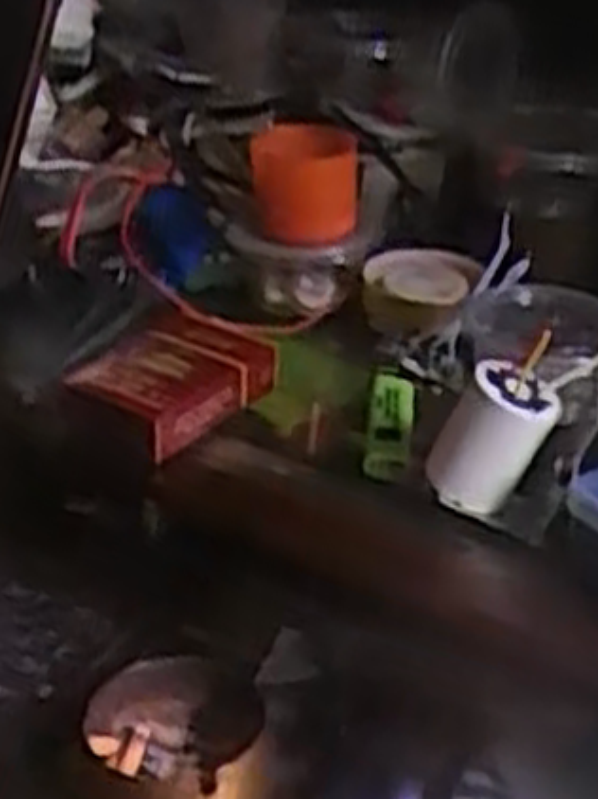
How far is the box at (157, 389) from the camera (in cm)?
67.4
